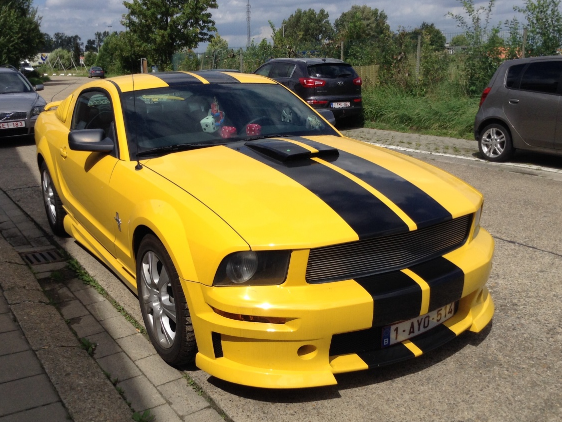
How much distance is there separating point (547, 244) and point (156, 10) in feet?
106

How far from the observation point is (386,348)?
9.95 ft

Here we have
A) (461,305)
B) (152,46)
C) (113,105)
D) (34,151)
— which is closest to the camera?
(461,305)

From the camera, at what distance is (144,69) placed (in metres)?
19.5

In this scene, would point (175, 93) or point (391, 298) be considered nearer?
point (391, 298)

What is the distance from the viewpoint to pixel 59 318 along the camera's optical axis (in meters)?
3.97

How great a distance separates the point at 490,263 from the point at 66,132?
375 cm

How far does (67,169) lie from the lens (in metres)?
5.08

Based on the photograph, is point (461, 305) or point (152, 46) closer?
point (461, 305)

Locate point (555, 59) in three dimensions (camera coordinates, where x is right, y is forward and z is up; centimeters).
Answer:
(408, 907, 225)

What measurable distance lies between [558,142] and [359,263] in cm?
710

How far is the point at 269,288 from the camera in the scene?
2819 millimetres

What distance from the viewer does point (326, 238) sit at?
2.86 meters

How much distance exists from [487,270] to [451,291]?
0.40 metres

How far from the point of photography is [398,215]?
3.11 meters

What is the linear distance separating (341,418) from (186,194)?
55.2 inches

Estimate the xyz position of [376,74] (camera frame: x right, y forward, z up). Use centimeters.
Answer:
(282, 1805, 404)

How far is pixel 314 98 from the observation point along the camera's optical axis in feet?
47.1

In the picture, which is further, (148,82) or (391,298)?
(148,82)

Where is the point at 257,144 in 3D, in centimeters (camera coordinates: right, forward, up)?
(-15, 395, 44)

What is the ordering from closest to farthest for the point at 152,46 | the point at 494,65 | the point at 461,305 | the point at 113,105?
the point at 461,305, the point at 113,105, the point at 494,65, the point at 152,46

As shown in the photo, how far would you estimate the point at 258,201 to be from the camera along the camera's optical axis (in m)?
3.12

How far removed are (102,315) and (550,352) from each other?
288 centimetres
